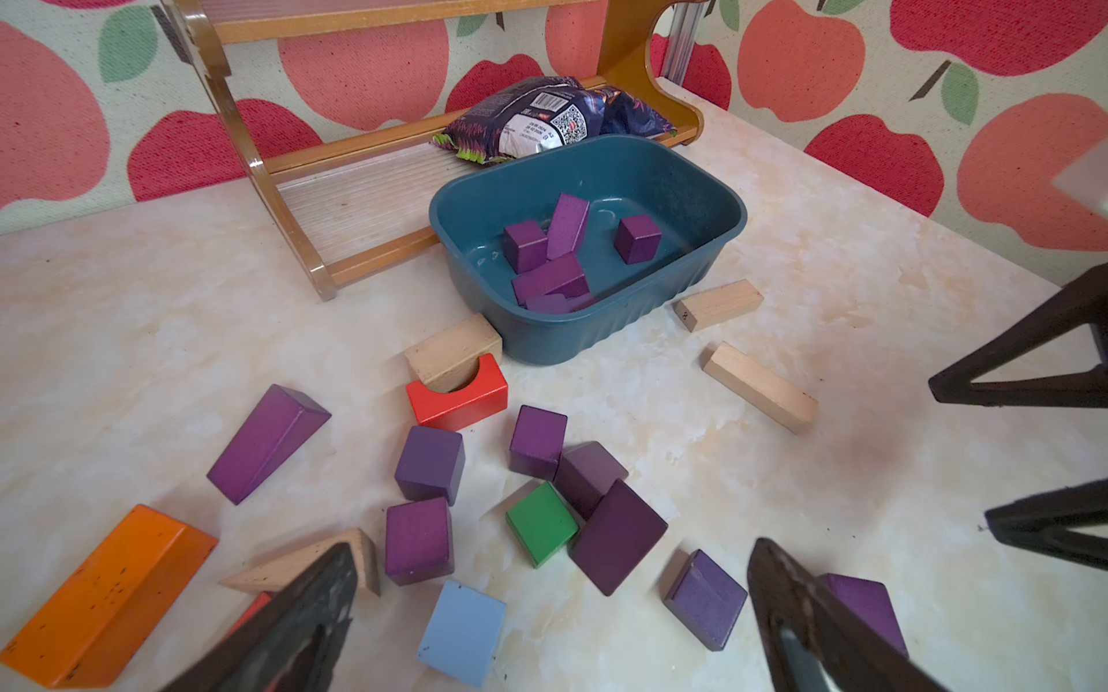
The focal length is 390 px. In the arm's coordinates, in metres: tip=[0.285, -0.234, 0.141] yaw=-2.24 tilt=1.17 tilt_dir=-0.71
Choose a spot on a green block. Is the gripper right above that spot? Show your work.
Green block: at (543, 529)
Going straight down, the gripper lands at: (523, 624)
Gap right in the image ≈ 0.009 m
Gap up in the image ≈ 0.038 m
Image right, in the arm's axes = (cos(yaw), sin(yaw)) = (cos(-2.24), sin(-2.24)) = (-0.620, -0.784)
Image up, in the arm's axes = (-sin(yaw), cos(yaw)) = (0.784, -0.620)
Move = gap right × image right + gap up × image up = 0.009 × (-0.620, -0.784) + 0.038 × (0.784, -0.620) = (0.024, -0.031) m
Target = tip + move = (0.285, -0.234) + (0.024, -0.031) = (0.309, -0.265) m
Length of the move = √(0.024² + (-0.031)²) = 0.039 m
Lined up (within 0.02 m)? 0.039 ≥ 0.02, so no
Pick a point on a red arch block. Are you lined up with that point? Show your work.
Red arch block: at (458, 398)
Going straight down, the gripper lands at: (523, 624)
Gap right in the image ≈ -0.044 m
Gap up in the image ≈ 0.104 m
Image right, in the arm's axes = (cos(yaw), sin(yaw)) = (cos(-2.24), sin(-2.24)) = (-0.620, -0.784)
Image up, in the arm's axes = (-sin(yaw), cos(yaw)) = (0.784, -0.620)
Move = gap right × image right + gap up × image up = -0.044 × (-0.620, -0.784) + 0.104 × (0.784, -0.620) = (0.109, -0.030) m
Target = tip + move = (0.285, -0.234) + (0.109, -0.030) = (0.394, -0.264) m
Length of the move = √(0.109² + (-0.030)²) = 0.113 m
Lined up (within 0.02 m)? 0.113 ≥ 0.02, so no
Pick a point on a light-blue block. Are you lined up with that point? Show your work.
Light-blue block: at (460, 630)
Going straight down, the gripper lands at: (523, 624)
Gap right in the image ≈ -0.028 m
Gap up in the image ≈ -0.005 m
Image right, in the arm's axes = (cos(yaw), sin(yaw)) = (cos(-2.24), sin(-2.24)) = (-0.620, -0.784)
Image up, in the arm's axes = (-sin(yaw), cos(yaw)) = (0.784, -0.620)
Move = gap right × image right + gap up × image up = -0.028 × (-0.620, -0.784) + (-0.005) × (0.784, -0.620) = (0.013, 0.025) m
Target = tip + move = (0.285, -0.234) + (0.013, 0.025) = (0.298, -0.209) m
Length of the move = √(0.013² + 0.025²) = 0.028 m
Lined up (within 0.02 m)? 0.028 ≥ 0.02, so no
